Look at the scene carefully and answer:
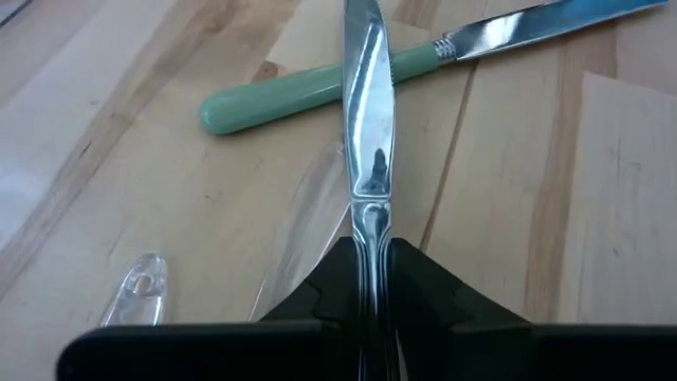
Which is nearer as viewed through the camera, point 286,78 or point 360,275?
point 360,275

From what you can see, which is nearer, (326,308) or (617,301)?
(326,308)

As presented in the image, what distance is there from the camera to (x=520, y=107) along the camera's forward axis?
0.411 ft

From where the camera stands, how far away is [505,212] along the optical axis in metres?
0.109

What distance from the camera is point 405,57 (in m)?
0.124

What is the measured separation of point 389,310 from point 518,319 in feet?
0.119

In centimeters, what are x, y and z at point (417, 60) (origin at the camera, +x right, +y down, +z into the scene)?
(2.8, -4.9, 12.5)

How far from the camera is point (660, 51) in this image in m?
0.136

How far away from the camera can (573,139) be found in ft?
0.393

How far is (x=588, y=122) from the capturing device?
12.3 cm

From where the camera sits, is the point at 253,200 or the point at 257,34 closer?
the point at 253,200

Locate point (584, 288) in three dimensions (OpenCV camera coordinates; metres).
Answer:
(0.072, 0.028, 0.100)

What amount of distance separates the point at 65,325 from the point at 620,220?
0.169 m

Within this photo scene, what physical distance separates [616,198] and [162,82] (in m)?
0.165

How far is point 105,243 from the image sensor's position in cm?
10.3

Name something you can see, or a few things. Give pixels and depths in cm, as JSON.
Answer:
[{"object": "silver metal table knife", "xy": [365, 116], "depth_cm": 11.0}, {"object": "green-handled knife", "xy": [306, 90], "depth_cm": 12.0}]

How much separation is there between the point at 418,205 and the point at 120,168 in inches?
3.95

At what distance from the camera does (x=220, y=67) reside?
0.132 m
